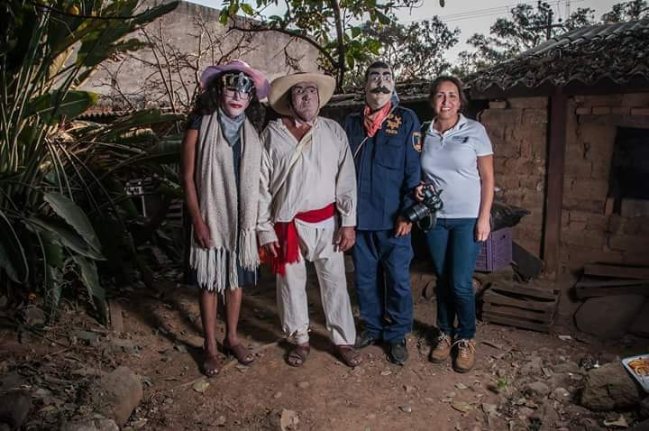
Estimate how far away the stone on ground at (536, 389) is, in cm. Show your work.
Edge pixels: (525, 388), (550, 390)
Physical size ≈ 16.0 cm
Size in pixels = √((550 - 525)² + (390 - 388)²) = 25 px
Focal length ≈ 520 px
Depth = focal length × physical size / size in pixels = 520 × 16.0 / 25 = 332.8 cm
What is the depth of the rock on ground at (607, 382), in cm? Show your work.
Edge pixels: (580, 393), (643, 393)
Physical size ≈ 37.9 cm
Size in pixels = 643 - 580 = 63 px
Depth = focal length × physical size / size in pixels = 520 × 37.9 / 63 = 312.8 cm
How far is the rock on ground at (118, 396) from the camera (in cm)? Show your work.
Edge pixels: (133, 371), (103, 414)
Physical size ≈ 30.3 cm
Size in pixels = √((133 - 103)² + (414 - 371)²) = 52 px
Depth = focal length × physical size / size in pixels = 520 × 30.3 / 52 = 303.0 cm
